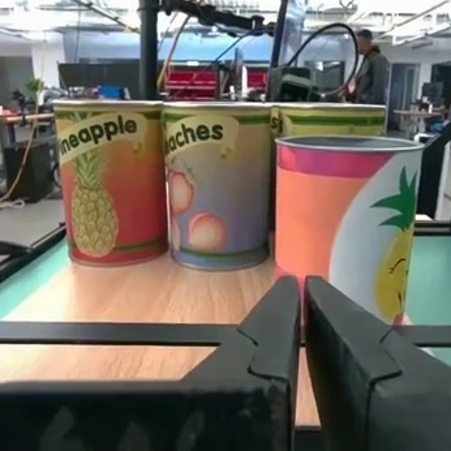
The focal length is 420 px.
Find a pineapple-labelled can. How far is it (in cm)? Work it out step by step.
Position in the image: (344, 223)
Edges: (276, 217), (412, 232)
Span in the image = √((412 - 276)² + (232 - 217)²) = 137 px
Real span ≈ 5.8 cm
Depth = focal length · real span / span in the image = 420 · 5.8 / 137 = 17.8 cm
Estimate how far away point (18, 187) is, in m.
4.375
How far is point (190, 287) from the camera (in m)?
0.239
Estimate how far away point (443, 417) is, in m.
0.040
